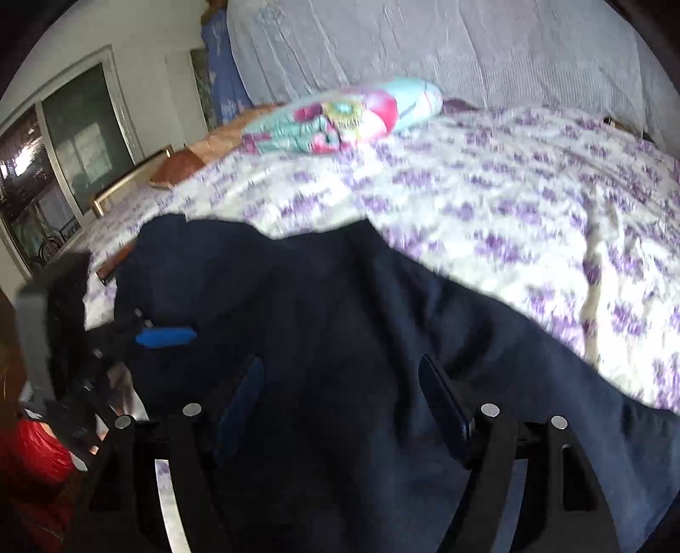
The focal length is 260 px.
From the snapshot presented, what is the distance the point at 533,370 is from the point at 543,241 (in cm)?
16.0

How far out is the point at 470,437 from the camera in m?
0.062

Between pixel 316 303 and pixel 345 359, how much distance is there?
5.4 centimetres

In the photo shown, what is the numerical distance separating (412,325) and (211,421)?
131 millimetres

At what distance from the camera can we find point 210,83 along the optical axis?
1110mm

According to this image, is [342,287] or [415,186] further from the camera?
[415,186]

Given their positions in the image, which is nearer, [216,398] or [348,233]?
[216,398]

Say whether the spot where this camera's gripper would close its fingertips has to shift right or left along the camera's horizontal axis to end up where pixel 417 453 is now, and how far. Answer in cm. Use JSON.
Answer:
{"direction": "right", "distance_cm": 3.7}

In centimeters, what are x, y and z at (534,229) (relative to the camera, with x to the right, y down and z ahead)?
(20.8, -6.4, 22.1)

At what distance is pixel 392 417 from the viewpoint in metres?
0.124

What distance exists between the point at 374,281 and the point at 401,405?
9.9 cm

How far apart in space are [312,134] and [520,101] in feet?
1.748

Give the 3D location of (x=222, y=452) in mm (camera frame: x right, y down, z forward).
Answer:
(-35, 47, 59)

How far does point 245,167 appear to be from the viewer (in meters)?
0.536

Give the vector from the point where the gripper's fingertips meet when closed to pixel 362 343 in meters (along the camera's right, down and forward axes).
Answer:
(0.011, -0.003, 0.028)

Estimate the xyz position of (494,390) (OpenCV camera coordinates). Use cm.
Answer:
(8.3, 5.5, 11.8)

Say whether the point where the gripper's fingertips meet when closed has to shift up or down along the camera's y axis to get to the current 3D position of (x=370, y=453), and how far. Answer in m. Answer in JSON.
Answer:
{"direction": "down", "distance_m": 0.046}

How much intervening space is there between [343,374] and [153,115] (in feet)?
6.165

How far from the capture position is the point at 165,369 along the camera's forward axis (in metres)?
0.163

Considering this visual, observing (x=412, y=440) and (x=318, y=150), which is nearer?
(x=412, y=440)

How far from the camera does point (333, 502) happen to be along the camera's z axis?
0.098 m

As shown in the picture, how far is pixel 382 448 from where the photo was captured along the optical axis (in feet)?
0.373

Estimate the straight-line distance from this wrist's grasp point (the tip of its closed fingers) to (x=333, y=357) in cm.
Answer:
2.7

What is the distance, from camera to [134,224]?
1.528 ft

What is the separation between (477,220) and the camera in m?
0.249

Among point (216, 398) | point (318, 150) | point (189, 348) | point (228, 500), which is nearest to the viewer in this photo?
point (216, 398)

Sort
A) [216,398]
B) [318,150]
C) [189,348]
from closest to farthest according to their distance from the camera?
[216,398], [189,348], [318,150]
